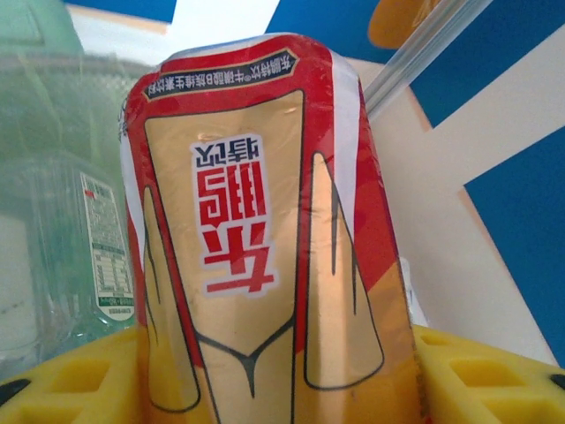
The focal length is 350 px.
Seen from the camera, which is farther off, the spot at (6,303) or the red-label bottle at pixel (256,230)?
the spot at (6,303)
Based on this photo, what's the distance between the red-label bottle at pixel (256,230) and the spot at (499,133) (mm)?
556 mm
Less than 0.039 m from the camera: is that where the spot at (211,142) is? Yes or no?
no
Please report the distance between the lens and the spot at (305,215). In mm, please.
63 mm
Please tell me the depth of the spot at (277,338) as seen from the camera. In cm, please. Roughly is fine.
6 cm
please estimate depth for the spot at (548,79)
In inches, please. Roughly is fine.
18 in
